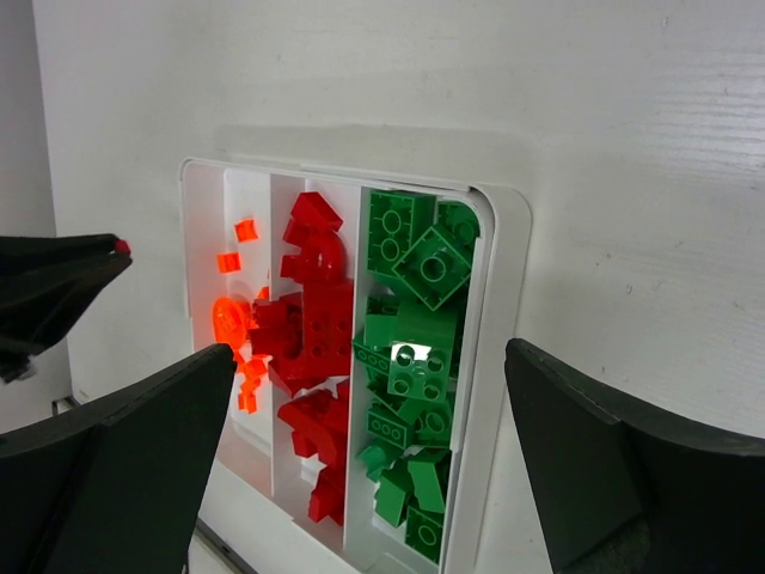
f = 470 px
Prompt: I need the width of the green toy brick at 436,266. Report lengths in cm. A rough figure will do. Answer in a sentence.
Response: In reality, the green toy brick at 436,266 is 3 centimeters wide.

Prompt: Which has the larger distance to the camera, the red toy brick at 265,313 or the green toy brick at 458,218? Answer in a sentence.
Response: Between the red toy brick at 265,313 and the green toy brick at 458,218, the object deeper in the scene is the red toy brick.

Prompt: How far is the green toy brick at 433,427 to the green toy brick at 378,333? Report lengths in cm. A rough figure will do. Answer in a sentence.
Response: The real-world distance between the green toy brick at 433,427 and the green toy brick at 378,333 is approximately 7 centimeters.

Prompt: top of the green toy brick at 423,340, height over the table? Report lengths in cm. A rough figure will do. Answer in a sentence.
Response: Measured up from the table, the highest point of the green toy brick at 423,340 is at 6 centimeters.

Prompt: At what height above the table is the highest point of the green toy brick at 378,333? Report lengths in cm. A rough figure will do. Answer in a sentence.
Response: Measured up from the table, the highest point of the green toy brick at 378,333 is at 5 centimeters.

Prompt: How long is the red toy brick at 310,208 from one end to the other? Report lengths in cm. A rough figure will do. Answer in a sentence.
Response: Judging from the image, the red toy brick at 310,208 is about 3 centimeters long.

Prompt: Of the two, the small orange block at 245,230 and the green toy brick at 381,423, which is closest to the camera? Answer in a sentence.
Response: Of the small orange block at 245,230 and the green toy brick at 381,423, the shallower in depth is the green toy brick.

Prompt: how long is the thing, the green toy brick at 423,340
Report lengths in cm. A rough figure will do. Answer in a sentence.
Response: The longest measurement of the green toy brick at 423,340 is around 5 centimeters.

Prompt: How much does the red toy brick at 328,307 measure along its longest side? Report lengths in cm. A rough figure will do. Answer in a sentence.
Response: The overall length of the red toy brick at 328,307 works out to 6 centimeters.

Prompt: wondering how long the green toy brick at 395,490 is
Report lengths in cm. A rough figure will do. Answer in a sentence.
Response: The longest visible dimension of the green toy brick at 395,490 is 4 centimeters.

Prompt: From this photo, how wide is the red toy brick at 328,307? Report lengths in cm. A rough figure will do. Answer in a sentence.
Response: Edge to edge, the red toy brick at 328,307 spans 3 centimeters.

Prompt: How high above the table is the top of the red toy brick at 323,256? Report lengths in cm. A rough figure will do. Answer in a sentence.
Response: Measured up from the table, the highest point of the red toy brick at 323,256 is at 3 centimeters.

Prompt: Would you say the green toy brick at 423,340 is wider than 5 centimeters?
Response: no

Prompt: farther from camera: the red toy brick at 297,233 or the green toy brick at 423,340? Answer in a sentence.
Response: Given the red toy brick at 297,233 and the green toy brick at 423,340, the farther one from the lens is the red toy brick.

